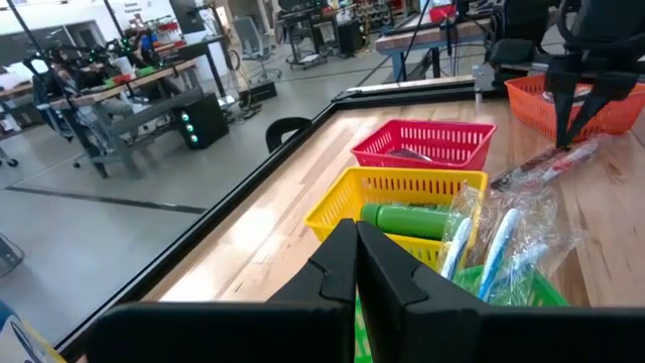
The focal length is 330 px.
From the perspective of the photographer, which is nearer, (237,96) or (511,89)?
(511,89)

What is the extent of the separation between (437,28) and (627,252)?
63.34 inches

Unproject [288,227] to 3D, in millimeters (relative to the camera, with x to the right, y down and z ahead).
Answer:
(-48, 57, 436)

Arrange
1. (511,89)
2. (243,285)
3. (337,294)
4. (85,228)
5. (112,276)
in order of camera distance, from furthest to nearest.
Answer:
(85,228) > (112,276) > (511,89) > (243,285) > (337,294)

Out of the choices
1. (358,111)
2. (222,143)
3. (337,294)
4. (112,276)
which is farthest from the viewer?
(222,143)

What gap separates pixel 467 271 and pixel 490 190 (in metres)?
0.216

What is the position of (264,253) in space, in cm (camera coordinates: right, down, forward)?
(-7.4, 8.4, 40.1)

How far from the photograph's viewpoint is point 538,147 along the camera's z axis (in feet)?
1.501

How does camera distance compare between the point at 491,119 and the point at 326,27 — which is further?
the point at 326,27

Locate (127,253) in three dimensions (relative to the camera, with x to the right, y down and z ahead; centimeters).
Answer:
(-125.5, 43.8, 206.4)

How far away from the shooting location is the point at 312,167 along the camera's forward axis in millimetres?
577

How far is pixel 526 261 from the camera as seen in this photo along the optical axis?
211 mm

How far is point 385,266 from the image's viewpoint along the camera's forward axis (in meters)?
0.072

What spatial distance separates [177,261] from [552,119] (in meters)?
0.541

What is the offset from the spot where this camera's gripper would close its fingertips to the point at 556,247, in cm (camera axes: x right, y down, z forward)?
(14.4, 2.3, 10.5)

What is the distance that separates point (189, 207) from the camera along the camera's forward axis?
2397 mm

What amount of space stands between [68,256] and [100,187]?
49.27 inches

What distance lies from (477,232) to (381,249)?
0.581 feet

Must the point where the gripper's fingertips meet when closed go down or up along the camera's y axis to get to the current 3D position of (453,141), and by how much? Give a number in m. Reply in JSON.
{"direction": "up", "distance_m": 0.080}

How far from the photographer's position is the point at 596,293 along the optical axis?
255 millimetres

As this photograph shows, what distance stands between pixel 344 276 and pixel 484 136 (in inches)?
16.77

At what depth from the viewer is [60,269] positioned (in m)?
2.078

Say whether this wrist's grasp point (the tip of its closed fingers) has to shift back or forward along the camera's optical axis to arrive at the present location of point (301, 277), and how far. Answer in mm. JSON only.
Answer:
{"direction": "back", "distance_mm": 43}

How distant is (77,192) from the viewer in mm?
3294

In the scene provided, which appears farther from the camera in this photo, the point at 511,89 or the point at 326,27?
the point at 326,27

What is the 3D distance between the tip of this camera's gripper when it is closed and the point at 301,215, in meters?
0.349

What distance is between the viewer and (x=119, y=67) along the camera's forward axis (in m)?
2.982
